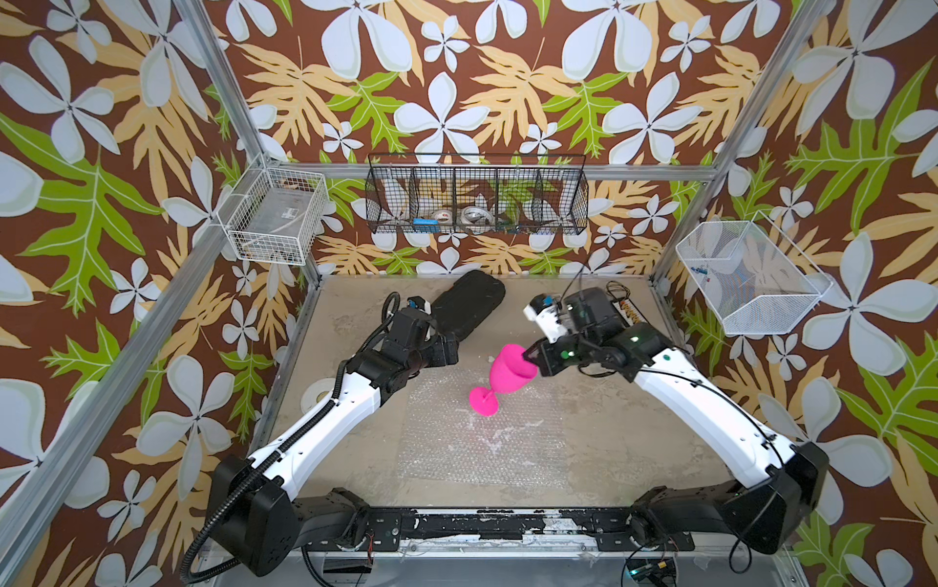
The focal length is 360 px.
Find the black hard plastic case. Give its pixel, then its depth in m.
(473, 294), 1.103 m
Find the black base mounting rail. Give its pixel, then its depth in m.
(609, 530), 0.758 m
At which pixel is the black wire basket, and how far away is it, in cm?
(480, 194), 101.4 cm
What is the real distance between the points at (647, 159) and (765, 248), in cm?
35.3
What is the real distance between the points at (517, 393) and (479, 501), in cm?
28.0
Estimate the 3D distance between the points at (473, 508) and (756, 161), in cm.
103.2
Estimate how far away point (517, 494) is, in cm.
80.6
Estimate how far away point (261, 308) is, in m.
0.963
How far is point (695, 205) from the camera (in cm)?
103.5
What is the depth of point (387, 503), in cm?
79.6
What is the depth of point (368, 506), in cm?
67.6
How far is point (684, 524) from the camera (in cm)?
58.1
